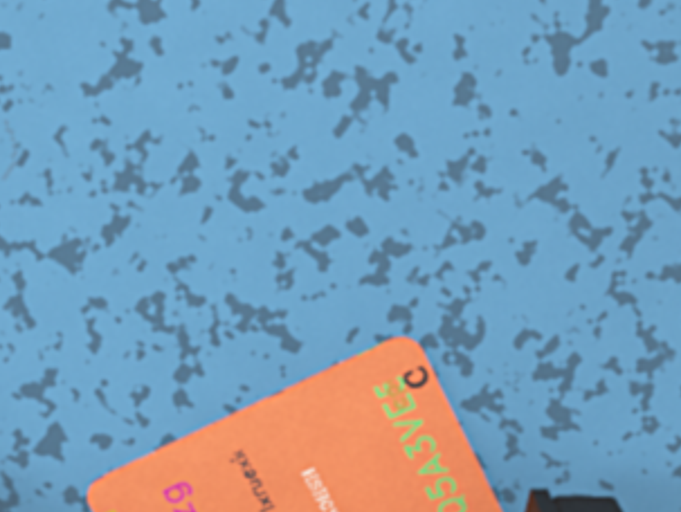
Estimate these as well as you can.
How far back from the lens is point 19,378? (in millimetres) about 117 mm
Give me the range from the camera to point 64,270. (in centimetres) about 11.4 cm
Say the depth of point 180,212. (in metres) about 0.114 m
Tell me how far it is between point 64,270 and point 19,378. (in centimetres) about 1.8 cm
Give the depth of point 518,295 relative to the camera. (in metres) about 0.121 m
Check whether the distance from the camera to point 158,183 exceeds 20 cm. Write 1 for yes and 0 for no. 0
